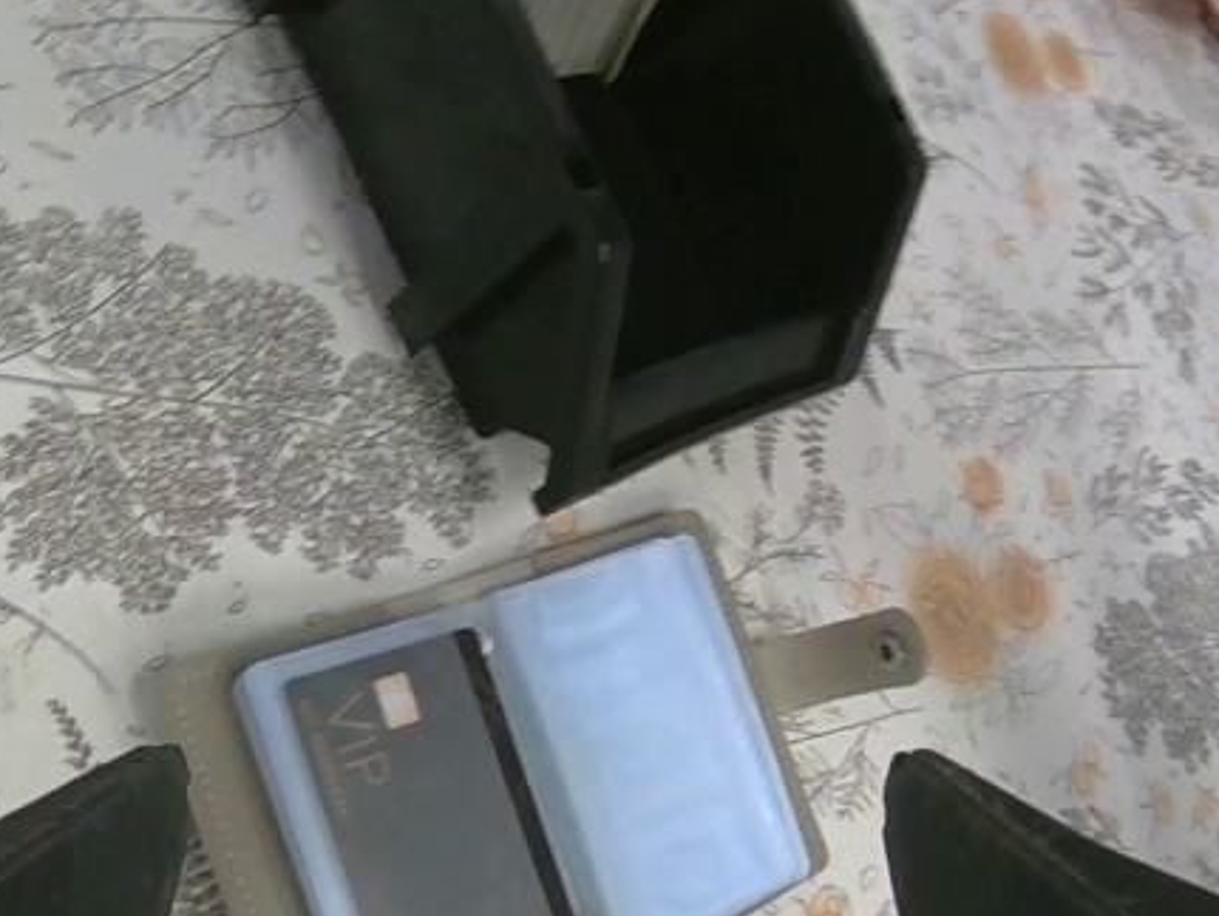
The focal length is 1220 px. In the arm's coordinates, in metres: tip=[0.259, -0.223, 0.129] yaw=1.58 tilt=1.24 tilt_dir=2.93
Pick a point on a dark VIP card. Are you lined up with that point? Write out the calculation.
Dark VIP card: at (403, 724)
Going straight down, the gripper lands at: (238, 853)
Offset right in the image ≈ 0.033 m
Offset up in the image ≈ 0.030 m
Image right, in the arm's axes = (cos(yaw), sin(yaw)) = (cos(1.58), sin(1.58)) = (-0.009, 1.000)
Image up, in the arm's axes = (-sin(yaw), cos(yaw)) = (-1.000, -0.009)
Move = offset right × image right + offset up × image up = 0.033 × (-0.009, 1.000) + 0.030 × (-1.000, -0.009) = (-0.030, 0.033) m
Target = tip + move = (0.259, -0.223) + (-0.030, 0.033) = (0.229, -0.190) m
Length of the move = √((-0.030)² + 0.033²) = 0.045 m
Lined up (within 0.02 m)? 0.045 ≥ 0.02, so no
